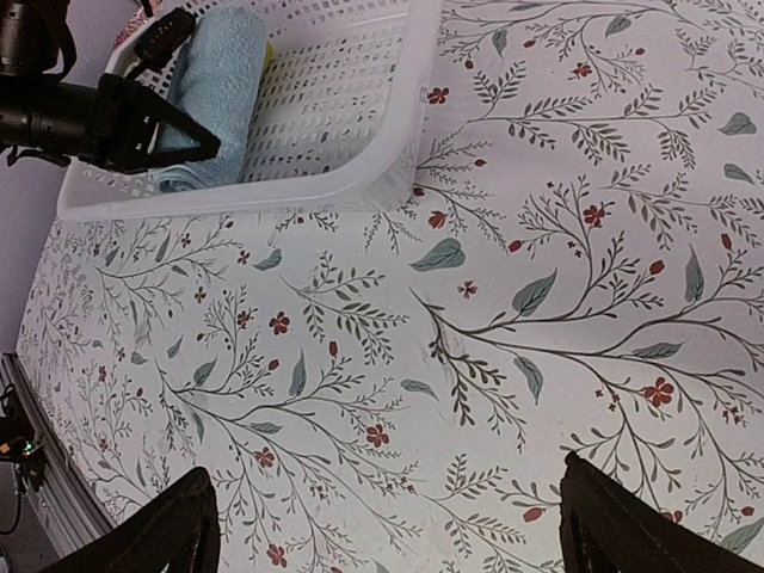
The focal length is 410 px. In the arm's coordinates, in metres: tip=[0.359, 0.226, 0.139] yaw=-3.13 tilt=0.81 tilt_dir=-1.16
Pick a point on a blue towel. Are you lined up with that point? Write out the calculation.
Blue towel: pixel (216, 78)
Going straight down, the gripper lands at: (480, 440)
Offset right in the picture ≈ -0.157 m
Offset up in the picture ≈ 0.258 m
Picture right, in the arm's axes = (cos(yaw), sin(yaw)) = (cos(-3.13), sin(-3.13)) = (-1.000, -0.012)
Picture up, in the arm's axes = (-sin(yaw), cos(yaw)) = (0.012, -1.000)
Move = offset right × picture right + offset up × picture up = -0.157 × (-1.000, -0.012) + 0.258 × (0.012, -1.000) = (0.160, -0.256) m
Target = tip + move = (0.359, 0.226) + (0.160, -0.256) = (0.519, -0.030) m
Length of the move = √(0.160² + (-0.256)²) = 0.302 m
Lined up (within 0.02 m)? 0.302 ≥ 0.02, so no
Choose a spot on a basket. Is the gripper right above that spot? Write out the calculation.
Basket: pixel (336, 130)
Going straight down, the gripper lands at: (480, 440)
Offset right in the picture ≈ -0.090 m
Offset up in the picture ≈ 0.227 m
Picture right, in the arm's axes = (cos(yaw), sin(yaw)) = (cos(-3.13), sin(-3.13)) = (-1.000, -0.012)
Picture up, in the arm's axes = (-sin(yaw), cos(yaw)) = (0.012, -1.000)
Move = offset right × picture right + offset up × picture up = -0.090 × (-1.000, -0.012) + 0.227 × (0.012, -1.000) = (0.093, -0.226) m
Target = tip + move = (0.359, 0.226) + (0.093, -0.226) = (0.452, 0.000) m
Length of the move = √(0.093² + (-0.226)²) = 0.244 m
Lined up (within 0.02 m)? 0.244 ≥ 0.02, so no
